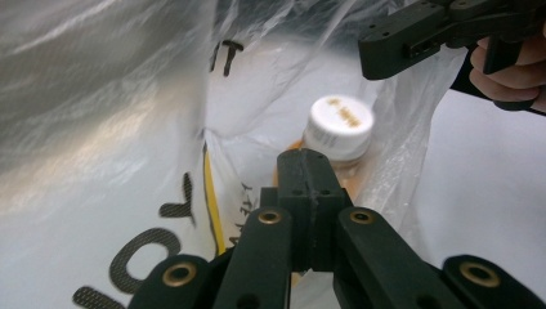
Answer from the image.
<question>How far away from the viewer does point (292, 192) sit? A rough figure will do. Tell me briefly.</question>
<answer>About 8 centimeters from the camera.</answer>
<question>depth from camera for point (41, 209)
A rough figure will do. Tell me briefly.</question>
<answer>29 centimeters from the camera.</answer>
<question>Give me the range from the camera to point (447, 245). A rough figure will do. Tell me briefly.</question>
<answer>Roughly 27 centimeters.</answer>
<question>Estimate how far from the lens point (403, 209) is. A rough figure will do. Tell me briefly.</question>
<answer>About 29 centimeters from the camera.</answer>
<question>From the camera, how far is point (111, 233)? A rough figure will do. Tell me briefly.</question>
<answer>Roughly 27 centimeters.</answer>
<question>How much distance separates the camera from point (482, 214)? A rough figure will do. Tell me briefly.</question>
<answer>29 centimeters from the camera.</answer>
<question>How much distance separates the camera from point (495, 34)? A rough figure will do. Answer in a sentence.</question>
<answer>It's 14 centimeters away.</answer>
